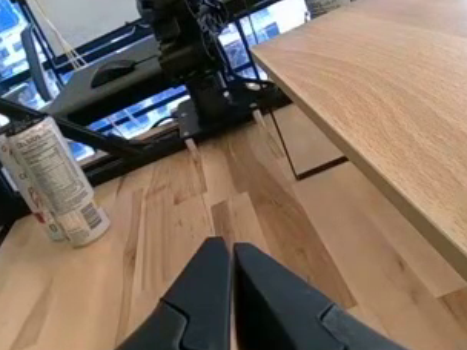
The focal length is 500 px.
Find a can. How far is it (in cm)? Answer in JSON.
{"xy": [39, 145], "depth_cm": 54.5}
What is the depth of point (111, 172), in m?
0.776
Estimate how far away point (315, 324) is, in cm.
6.8
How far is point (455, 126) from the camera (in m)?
0.188
